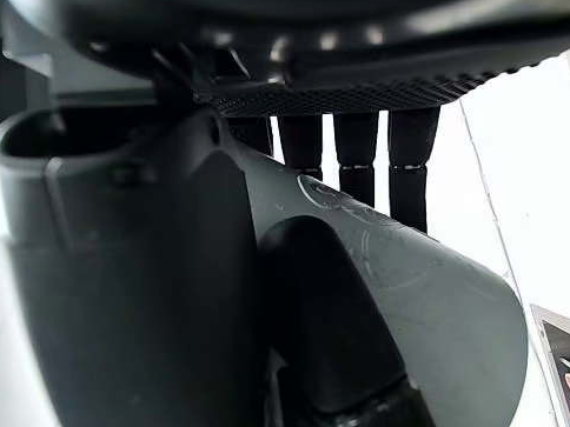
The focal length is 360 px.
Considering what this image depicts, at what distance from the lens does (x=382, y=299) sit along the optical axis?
88mm

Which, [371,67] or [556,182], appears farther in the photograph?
[556,182]

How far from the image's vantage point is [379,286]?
0.291 feet

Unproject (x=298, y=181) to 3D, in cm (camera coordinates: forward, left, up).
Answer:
(9.7, -0.4, 0.9)

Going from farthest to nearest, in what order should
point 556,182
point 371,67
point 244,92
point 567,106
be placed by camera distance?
point 556,182 → point 567,106 → point 244,92 → point 371,67

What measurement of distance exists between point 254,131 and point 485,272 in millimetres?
86

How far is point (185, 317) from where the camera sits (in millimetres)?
51

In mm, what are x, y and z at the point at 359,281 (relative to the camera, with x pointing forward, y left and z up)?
(73, -15, -14)

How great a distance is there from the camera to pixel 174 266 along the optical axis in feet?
0.163

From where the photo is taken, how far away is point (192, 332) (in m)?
0.053

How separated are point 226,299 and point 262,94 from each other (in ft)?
0.154

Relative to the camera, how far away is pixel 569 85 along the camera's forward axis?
0.956 feet

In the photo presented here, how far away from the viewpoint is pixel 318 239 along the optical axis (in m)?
0.073

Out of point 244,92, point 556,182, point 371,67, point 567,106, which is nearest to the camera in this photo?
point 371,67

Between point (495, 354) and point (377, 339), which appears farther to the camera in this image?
point (495, 354)

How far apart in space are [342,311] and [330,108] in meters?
0.054

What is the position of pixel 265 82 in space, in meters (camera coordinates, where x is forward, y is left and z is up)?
(0.068, 0.004, 0.024)

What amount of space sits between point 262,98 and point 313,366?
6.1 centimetres

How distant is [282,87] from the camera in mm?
73

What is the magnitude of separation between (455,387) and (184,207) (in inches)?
3.30

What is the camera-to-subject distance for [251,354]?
0.067 m
